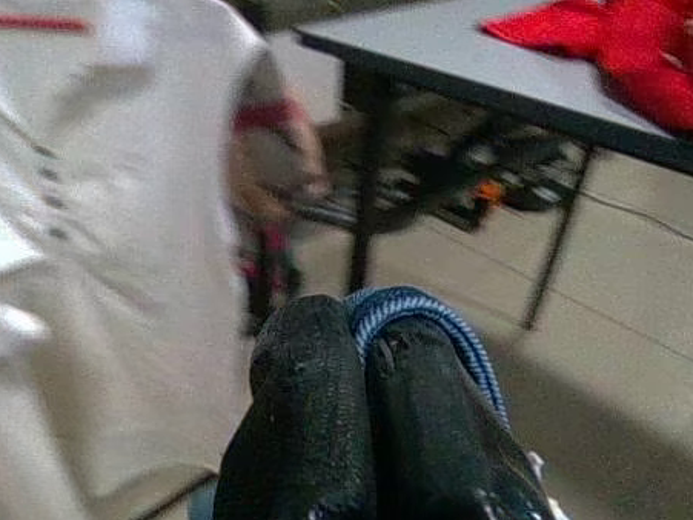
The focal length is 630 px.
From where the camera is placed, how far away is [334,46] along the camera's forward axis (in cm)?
60.1

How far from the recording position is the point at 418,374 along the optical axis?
2.88 inches

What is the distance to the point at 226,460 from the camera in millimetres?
66

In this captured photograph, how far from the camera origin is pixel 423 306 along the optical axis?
3.54 inches

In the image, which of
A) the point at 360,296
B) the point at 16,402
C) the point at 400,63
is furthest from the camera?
the point at 400,63

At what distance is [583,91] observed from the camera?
1.598 ft

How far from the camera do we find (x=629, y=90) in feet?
1.574

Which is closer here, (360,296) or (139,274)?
(360,296)

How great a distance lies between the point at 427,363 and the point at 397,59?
51.0 centimetres

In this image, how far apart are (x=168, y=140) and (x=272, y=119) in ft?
0.273

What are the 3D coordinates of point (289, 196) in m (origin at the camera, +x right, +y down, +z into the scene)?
(-0.045, -0.050, 0.497)

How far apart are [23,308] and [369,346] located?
1.137 ft

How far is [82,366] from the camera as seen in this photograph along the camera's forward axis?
22.89 inches

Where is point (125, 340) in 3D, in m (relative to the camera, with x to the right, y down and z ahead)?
(-0.208, 0.076, 0.578)

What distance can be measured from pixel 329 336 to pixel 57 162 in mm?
473

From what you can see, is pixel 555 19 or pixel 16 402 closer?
pixel 16 402

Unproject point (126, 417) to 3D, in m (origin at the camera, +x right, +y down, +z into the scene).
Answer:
(-0.223, 0.160, 0.621)

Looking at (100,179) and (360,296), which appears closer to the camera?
(360,296)

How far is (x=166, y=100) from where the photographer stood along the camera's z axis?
18.08 inches

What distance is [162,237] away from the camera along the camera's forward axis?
20.44 inches

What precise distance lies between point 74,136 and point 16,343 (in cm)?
18.2

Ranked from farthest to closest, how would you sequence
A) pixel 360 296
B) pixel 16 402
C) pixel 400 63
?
1. pixel 400 63
2. pixel 16 402
3. pixel 360 296

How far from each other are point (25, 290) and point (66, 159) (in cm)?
15.8
